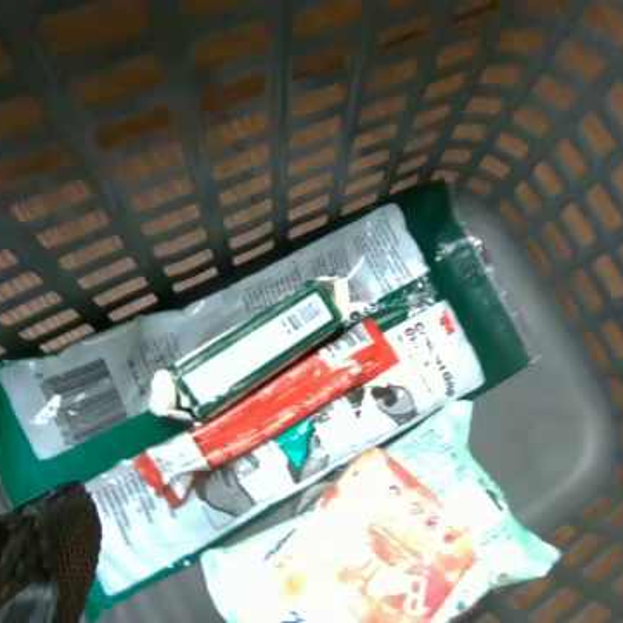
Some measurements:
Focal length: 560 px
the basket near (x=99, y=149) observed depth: 18.5 cm
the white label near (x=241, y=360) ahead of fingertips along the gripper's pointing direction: 18.2 cm
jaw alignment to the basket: left: 9.6 cm, up: 3.9 cm
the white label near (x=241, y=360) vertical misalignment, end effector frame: down: 8.0 cm
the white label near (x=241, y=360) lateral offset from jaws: left: 7.8 cm
